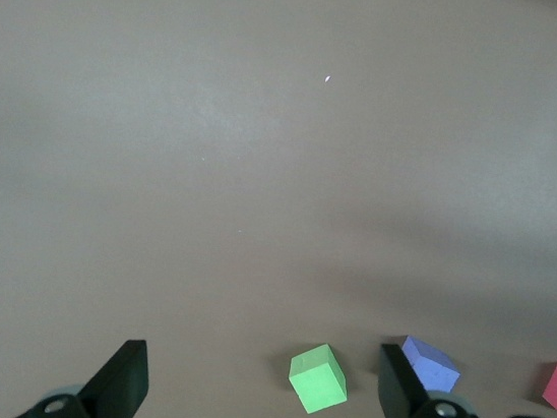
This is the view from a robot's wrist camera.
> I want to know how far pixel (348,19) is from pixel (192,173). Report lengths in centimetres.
30.2 cm.
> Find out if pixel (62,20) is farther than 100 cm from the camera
No.
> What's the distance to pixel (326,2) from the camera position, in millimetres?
534 mm.
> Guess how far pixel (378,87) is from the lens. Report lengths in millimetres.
540 mm.
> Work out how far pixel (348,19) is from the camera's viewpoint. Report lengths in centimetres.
53.4 cm.
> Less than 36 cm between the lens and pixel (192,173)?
No.
